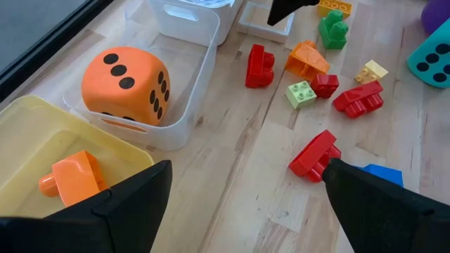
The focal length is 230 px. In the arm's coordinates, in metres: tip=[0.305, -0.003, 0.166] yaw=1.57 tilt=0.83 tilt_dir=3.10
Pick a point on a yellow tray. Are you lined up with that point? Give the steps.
Yellow tray: at (42, 137)
Spot straight below the gripper: (228, 215)
Error right in the picture ≈ -0.251 m
Error up in the picture ≈ 0.096 m
Picture right, in the arm's axes = (cos(yaw), sin(yaw)) = (cos(1.57), sin(1.57)) = (0.001, 1.000)
Picture up, in the arm's axes = (-sin(yaw), cos(yaw)) = (-1.000, 0.001)
Move = error right * picture right + error up * picture up = -0.251 * (0.001, 1.000) + 0.096 * (-1.000, 0.001) = (-0.096, -0.251) m
Target = tip + move = (0.305, -0.003) + (-0.096, -0.251) = (0.209, -0.254) m
Length of the move = sqrt((-0.096)^2 + (-0.251)^2) = 0.269 m
Lined up (within 0.02 m)? 0.269 >= 0.02, so no
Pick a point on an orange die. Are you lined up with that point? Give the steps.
Orange die: at (126, 86)
Spot straight below the gripper: (228, 215)
Error right in the picture ≈ -0.116 m
Error up in the picture ≈ 0.123 m
Picture right, in the arm's axes = (cos(yaw), sin(yaw)) = (cos(1.57), sin(1.57)) = (0.001, 1.000)
Picture up, in the arm's axes = (-sin(yaw), cos(yaw)) = (-1.000, 0.001)
Move = error right * picture right + error up * picture up = -0.116 * (0.001, 1.000) + 0.123 * (-1.000, 0.001) = (-0.123, -0.116) m
Target = tip + move = (0.305, -0.003) + (-0.123, -0.116) = (0.182, -0.119) m
Length of the move = sqrt((-0.123)^2 + (-0.116)^2) = 0.169 m
Lined up (within 0.02 m)? 0.169 >= 0.02, so no
